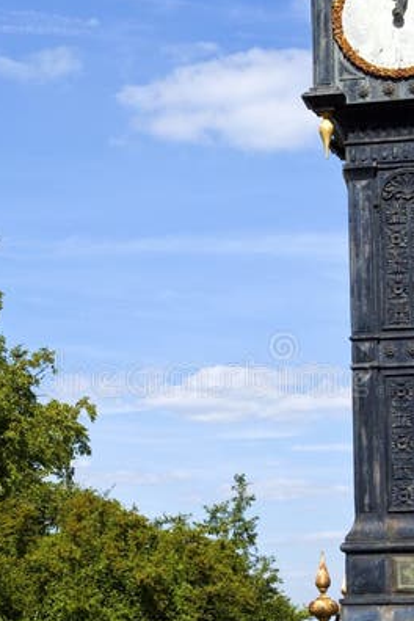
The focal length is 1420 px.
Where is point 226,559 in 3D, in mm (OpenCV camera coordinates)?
(465, 5905, 33645)

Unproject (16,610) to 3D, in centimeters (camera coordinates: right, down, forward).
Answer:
(-435, 685, 3228)

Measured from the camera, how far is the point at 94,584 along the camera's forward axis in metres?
31.2

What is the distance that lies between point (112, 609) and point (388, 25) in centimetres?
2400

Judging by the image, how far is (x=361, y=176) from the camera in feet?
28.5

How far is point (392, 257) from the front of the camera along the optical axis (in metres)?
8.53

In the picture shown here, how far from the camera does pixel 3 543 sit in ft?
108

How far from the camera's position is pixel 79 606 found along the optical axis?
100 feet

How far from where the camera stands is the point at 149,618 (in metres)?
31.4

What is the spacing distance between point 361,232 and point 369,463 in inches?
55.1

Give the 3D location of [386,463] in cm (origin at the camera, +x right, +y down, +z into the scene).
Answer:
(105, 89, 829)

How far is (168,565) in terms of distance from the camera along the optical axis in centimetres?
3113

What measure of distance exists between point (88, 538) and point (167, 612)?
2403 millimetres

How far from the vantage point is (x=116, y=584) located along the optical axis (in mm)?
31501

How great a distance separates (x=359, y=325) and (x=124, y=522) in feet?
80.8

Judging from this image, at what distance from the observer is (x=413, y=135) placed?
8668 mm
